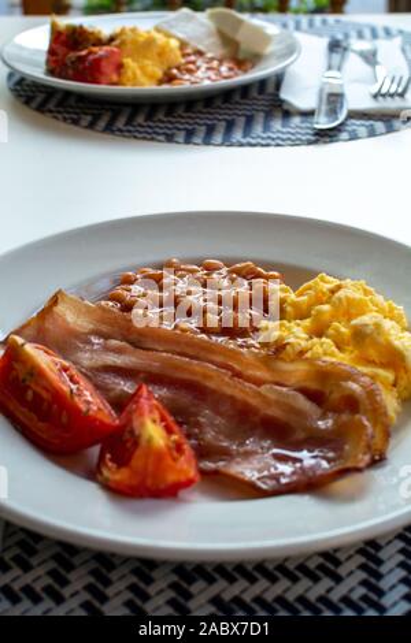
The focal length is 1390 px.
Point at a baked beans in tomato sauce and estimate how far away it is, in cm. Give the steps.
Location: (203, 69)
Opposite edges: (163, 75), (251, 64)
Size in pixels = √((251 − 163)² + (75 − 64)²) = 89 px
Actual size ≈ 7.6 cm
Distance from the camera = focal length × actual size / size in pixels = 1390 × 7.6 / 89 = 118.7 cm
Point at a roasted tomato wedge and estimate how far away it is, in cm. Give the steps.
Location: (147, 452)
Opposite edges: (139, 387), (152, 497)
Size in pixels = √((152 − 139)² + (497 − 387)²) = 111 px
Actual size ≈ 5.5 cm
Distance from the camera = focal length × actual size / size in pixels = 1390 × 5.5 / 111 = 68.9 cm
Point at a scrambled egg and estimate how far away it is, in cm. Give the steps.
Location: (145, 55)
Opposite edges: (111, 43), (180, 60)
Size in pixels = √((180 − 111)² + (60 − 43)²) = 71 px
Actual size ≈ 6.0 cm
Distance from the camera = focal length × actual size / size in pixels = 1390 × 6.0 / 71 = 117.5 cm
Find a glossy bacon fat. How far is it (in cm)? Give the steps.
Location: (226, 396)
Opposite edges: (29, 322), (382, 456)
Size in pixels = √((382 − 29)² + (456 − 322)²) = 378 px
Actual size ≈ 19.9 cm
Distance from the camera = focal length × actual size / size in pixels = 1390 × 19.9 / 378 = 73.2 cm
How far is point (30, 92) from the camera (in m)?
1.19
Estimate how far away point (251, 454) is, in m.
0.71
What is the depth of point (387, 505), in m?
0.68
